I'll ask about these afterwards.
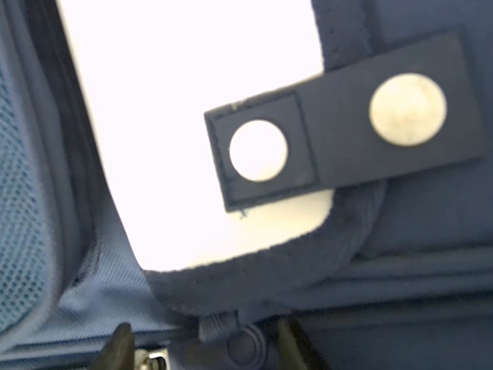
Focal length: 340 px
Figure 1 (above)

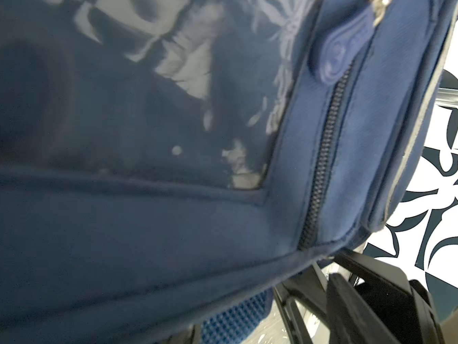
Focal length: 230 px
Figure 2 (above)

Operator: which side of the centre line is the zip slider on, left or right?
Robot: right
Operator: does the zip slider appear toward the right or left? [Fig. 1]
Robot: left
